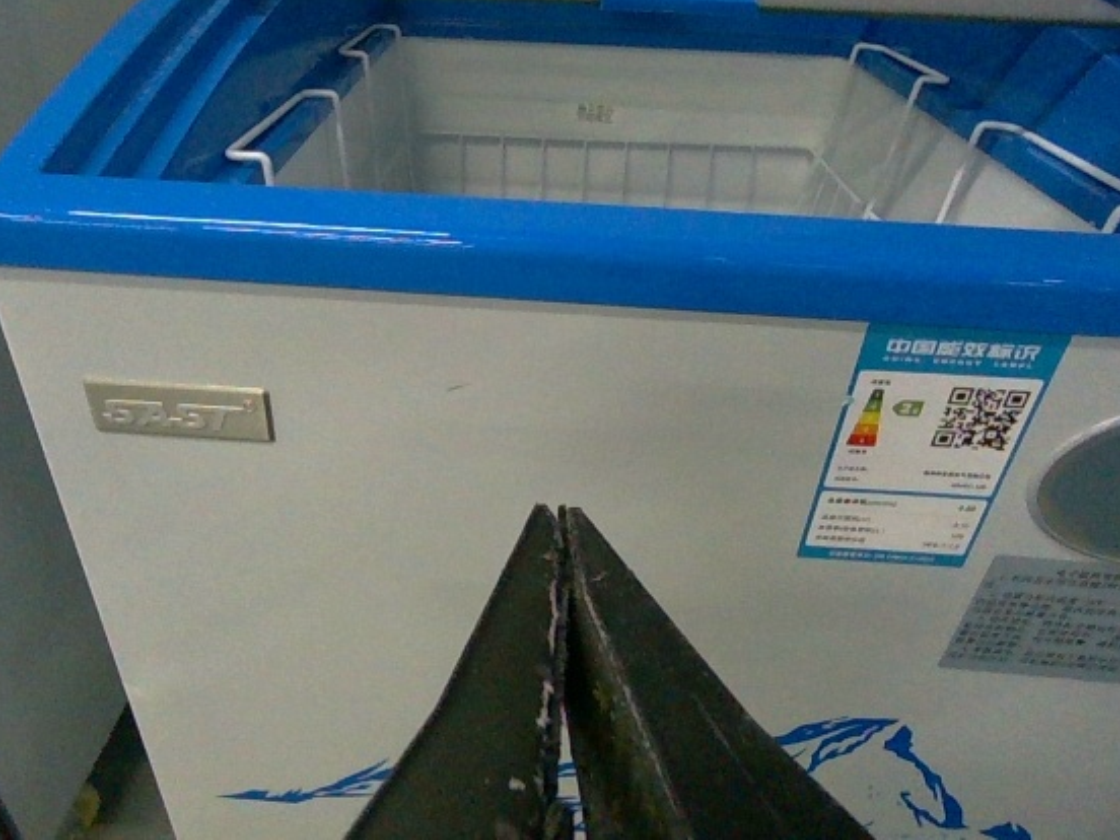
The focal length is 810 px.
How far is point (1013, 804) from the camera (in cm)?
37.3
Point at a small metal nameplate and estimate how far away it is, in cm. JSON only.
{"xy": [179, 410], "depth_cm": 29.4}
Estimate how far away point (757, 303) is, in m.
0.253
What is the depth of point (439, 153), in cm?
76.1
